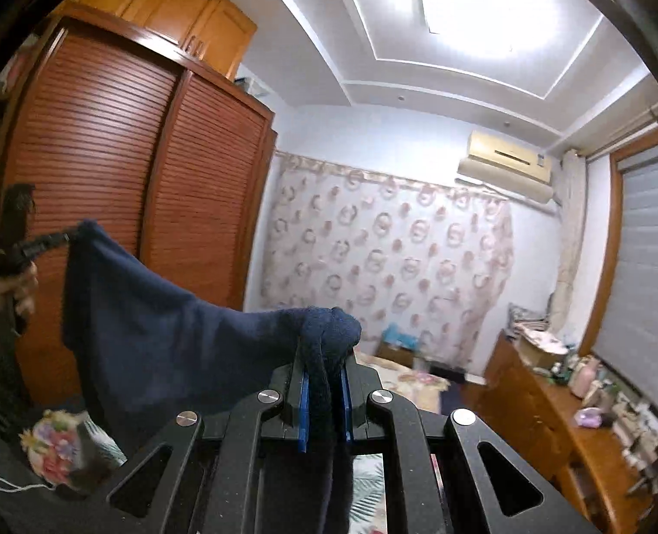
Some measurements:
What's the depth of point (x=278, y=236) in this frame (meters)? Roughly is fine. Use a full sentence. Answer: From where the picture was taken, point (x=278, y=236) is about 2.5m away.
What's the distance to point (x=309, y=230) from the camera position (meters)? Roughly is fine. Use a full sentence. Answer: In camera coordinates, point (x=309, y=230) has a depth of 2.4m.
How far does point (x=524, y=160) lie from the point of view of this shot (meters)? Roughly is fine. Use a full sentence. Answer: The image puts point (x=524, y=160) at a depth of 1.6m.
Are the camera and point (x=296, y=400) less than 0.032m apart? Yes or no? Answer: no
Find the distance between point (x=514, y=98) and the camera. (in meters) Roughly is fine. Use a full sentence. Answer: From the lens, point (x=514, y=98) is about 1.3m away.
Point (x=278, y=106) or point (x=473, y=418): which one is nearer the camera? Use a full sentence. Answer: In this photo, of point (x=278, y=106) and point (x=473, y=418), the one closer to the camera is point (x=473, y=418).
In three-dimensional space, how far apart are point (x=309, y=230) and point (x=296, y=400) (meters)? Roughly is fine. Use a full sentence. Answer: In the real scene, point (x=309, y=230) and point (x=296, y=400) are separated by 2.4m, point to point.
